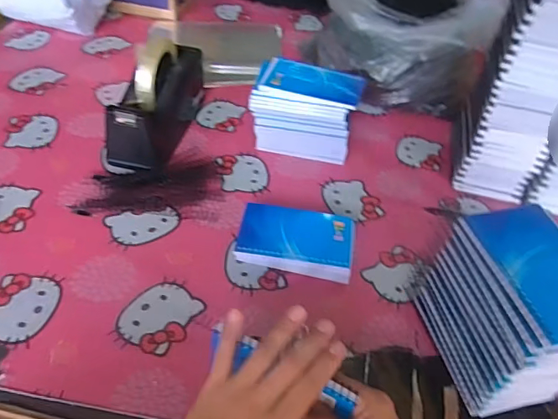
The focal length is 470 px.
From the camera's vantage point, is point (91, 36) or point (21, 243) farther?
point (91, 36)

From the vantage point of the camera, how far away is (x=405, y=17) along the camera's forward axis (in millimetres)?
678

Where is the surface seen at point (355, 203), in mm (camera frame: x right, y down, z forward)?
(105, -8, 644)

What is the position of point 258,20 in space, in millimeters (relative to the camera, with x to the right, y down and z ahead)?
(-47, -422, 1048)

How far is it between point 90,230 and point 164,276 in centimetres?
11.8

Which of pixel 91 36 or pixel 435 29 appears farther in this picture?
pixel 91 36

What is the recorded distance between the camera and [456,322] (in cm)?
45.0

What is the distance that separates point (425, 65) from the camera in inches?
28.99

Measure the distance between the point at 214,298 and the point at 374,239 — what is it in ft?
0.72

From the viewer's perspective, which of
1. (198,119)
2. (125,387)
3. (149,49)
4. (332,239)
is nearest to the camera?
(125,387)

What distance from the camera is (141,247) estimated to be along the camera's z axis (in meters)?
0.57

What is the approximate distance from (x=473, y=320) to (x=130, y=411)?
0.32 metres

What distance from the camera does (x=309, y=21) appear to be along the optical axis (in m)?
1.06

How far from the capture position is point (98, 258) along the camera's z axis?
0.55 meters

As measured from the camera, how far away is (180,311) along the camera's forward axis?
0.51 metres

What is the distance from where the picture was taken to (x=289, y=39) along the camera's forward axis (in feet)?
3.13

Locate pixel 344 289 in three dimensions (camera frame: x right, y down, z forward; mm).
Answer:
(76, 92, 541)

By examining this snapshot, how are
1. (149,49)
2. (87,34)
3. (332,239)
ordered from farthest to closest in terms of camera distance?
(87,34) > (149,49) > (332,239)

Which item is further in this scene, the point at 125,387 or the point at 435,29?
the point at 435,29

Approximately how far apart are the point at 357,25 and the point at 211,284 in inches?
17.88

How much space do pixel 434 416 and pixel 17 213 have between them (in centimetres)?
53.1

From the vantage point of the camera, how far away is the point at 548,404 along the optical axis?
45.9 cm

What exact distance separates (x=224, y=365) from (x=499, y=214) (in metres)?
0.28
